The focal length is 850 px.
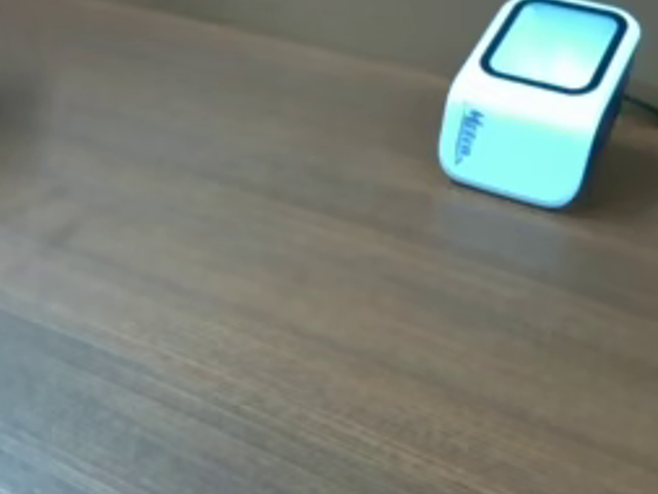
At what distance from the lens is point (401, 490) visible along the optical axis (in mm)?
315

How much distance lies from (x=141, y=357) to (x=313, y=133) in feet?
0.79

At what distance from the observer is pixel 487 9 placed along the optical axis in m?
0.62

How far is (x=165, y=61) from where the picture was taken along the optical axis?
67.1 centimetres

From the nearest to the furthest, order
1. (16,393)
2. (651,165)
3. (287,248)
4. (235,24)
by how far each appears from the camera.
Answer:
(16,393)
(287,248)
(651,165)
(235,24)

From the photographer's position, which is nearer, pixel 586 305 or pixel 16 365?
pixel 16 365

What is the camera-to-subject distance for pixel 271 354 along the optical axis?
1.242 ft

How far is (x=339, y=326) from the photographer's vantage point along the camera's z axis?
0.40m

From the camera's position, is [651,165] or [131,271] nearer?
[131,271]

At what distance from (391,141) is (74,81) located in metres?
0.24

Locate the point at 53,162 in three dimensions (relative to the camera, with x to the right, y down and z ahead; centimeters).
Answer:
(-16.7, -5.1, 52.6)

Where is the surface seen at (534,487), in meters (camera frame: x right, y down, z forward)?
(0.079, 0.092, 0.316)

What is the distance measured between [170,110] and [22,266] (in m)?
0.20

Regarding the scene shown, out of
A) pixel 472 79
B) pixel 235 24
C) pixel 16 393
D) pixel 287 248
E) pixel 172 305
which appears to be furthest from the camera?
pixel 235 24

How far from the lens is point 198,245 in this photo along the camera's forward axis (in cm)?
45.2

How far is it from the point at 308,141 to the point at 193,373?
233mm

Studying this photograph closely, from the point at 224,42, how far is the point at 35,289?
1.155 ft

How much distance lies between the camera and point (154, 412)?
34.7 cm

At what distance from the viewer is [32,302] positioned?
0.41 meters

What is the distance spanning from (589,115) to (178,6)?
43.1cm

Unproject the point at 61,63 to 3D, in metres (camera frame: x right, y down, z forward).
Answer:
(-0.202, -0.139, 0.660)

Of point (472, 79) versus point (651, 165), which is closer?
point (472, 79)

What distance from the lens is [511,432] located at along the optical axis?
34.1cm
